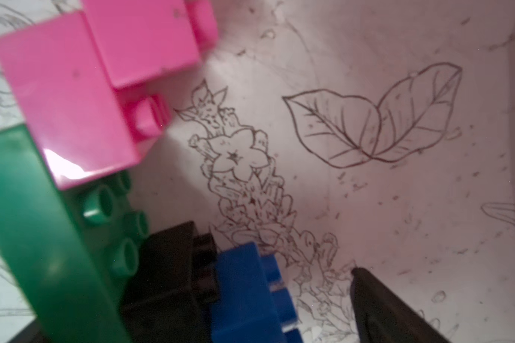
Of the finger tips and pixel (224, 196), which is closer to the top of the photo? Pixel (224, 196) is nearer the top of the photo than the finger tips.
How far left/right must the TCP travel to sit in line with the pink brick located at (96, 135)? Something like 0.029 meters to the left.
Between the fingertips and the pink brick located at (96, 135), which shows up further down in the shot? In the shot, the fingertips appear further down.
